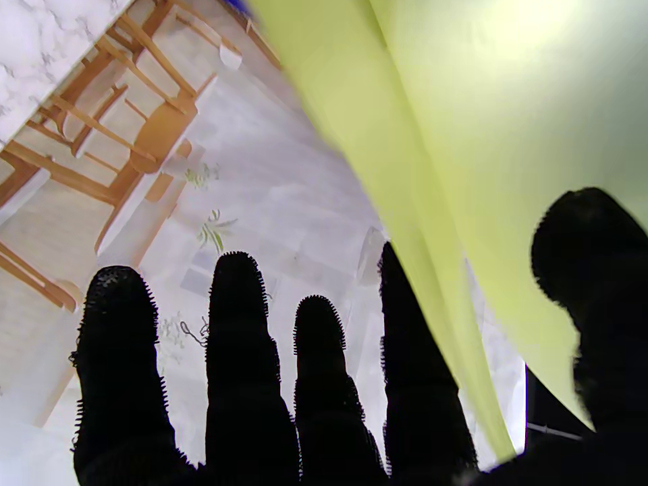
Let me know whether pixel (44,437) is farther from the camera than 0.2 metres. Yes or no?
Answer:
Yes.
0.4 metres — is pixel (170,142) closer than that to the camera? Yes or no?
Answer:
No.
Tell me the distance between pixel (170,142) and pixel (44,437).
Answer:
My estimate is 0.470 metres.
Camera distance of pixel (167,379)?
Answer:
0.533 metres.
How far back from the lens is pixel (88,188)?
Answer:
It's roughly 0.573 metres from the lens.
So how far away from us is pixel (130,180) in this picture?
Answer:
Roughly 0.611 metres.
